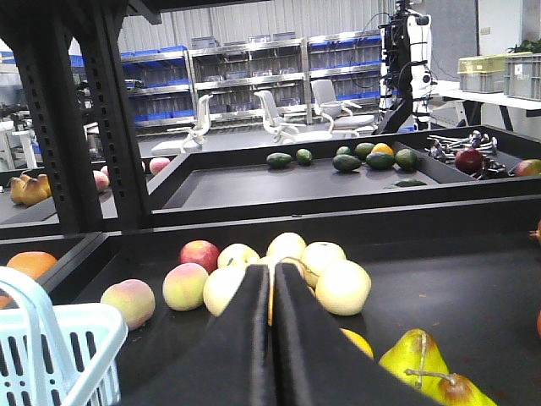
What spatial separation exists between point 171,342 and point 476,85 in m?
2.729

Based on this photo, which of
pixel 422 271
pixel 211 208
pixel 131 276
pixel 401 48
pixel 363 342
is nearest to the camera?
pixel 363 342

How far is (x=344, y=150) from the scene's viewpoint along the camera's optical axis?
1.530 m

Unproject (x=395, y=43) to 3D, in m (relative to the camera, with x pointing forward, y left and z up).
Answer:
(2.383, -0.721, 0.840)

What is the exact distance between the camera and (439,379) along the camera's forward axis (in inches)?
14.86

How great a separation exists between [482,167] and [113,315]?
1.104 meters

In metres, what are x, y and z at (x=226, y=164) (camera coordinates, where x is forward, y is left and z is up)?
(1.642, 0.163, 0.105)

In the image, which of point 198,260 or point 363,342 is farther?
point 198,260

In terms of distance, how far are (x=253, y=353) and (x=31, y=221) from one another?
131.5cm

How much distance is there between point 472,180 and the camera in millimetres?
1026

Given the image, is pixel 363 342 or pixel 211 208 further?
pixel 211 208

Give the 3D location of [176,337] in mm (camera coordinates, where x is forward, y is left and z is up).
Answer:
(622, 136, -216)

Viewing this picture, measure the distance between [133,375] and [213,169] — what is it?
111.8 centimetres

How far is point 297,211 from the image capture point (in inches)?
36.99

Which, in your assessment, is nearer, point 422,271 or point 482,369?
point 482,369

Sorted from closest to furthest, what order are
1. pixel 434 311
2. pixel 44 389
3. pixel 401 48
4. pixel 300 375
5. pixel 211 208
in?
pixel 300 375
pixel 44 389
pixel 434 311
pixel 211 208
pixel 401 48

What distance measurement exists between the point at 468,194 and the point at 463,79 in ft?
7.577

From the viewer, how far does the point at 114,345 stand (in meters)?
0.365

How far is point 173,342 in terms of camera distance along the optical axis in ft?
2.000

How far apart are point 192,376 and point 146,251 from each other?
0.845 meters

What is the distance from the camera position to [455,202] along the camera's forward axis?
0.843 m

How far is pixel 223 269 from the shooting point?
64.4 centimetres

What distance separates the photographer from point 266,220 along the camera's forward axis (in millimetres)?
849
